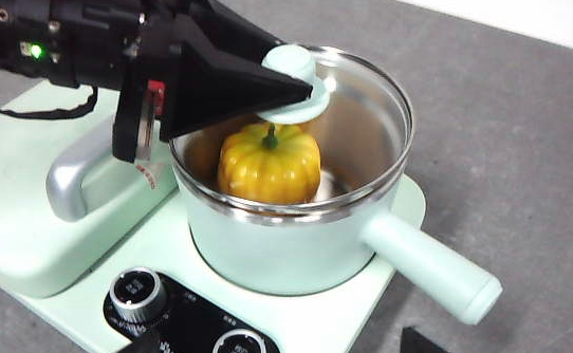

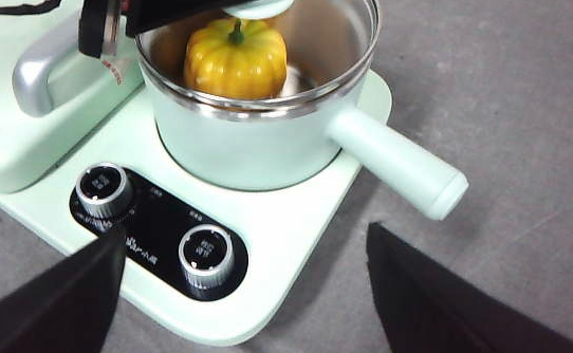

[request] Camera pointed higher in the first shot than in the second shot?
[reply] yes
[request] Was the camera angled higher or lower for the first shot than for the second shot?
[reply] higher
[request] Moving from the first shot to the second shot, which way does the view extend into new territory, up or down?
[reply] down
